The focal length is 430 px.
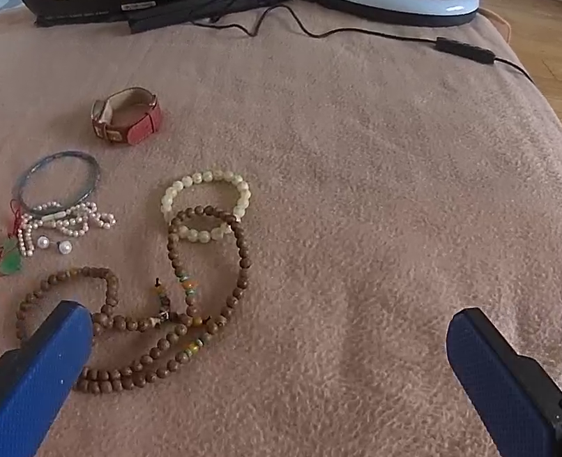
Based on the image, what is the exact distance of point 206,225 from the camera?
274 millimetres

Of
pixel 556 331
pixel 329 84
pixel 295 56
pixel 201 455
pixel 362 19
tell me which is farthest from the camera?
pixel 362 19

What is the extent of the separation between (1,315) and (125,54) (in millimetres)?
312

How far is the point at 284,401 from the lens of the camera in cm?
20.8

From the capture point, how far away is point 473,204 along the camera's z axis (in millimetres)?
285

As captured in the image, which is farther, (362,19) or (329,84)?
(362,19)

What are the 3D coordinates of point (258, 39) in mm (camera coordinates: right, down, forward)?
(-24, -203, 430)

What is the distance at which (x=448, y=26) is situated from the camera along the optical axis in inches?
18.09

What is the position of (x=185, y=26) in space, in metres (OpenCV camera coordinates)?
(-0.112, -0.234, 0.454)

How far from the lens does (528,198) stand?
28.7cm

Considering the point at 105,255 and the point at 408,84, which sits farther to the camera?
the point at 408,84

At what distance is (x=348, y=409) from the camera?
0.668ft

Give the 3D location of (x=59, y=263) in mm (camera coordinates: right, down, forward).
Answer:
(-145, 26, 255)

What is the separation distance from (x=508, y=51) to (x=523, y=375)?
0.493 metres

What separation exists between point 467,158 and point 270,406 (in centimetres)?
23.5

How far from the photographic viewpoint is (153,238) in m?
0.269

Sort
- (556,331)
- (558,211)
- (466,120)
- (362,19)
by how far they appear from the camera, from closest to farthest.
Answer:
(556,331) < (558,211) < (466,120) < (362,19)

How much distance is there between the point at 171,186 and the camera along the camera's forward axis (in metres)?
0.293

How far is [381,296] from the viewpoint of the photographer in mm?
244

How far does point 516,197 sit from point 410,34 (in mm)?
254

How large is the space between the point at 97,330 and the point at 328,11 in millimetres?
442

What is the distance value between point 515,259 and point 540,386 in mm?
207

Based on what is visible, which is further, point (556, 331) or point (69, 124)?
point (69, 124)
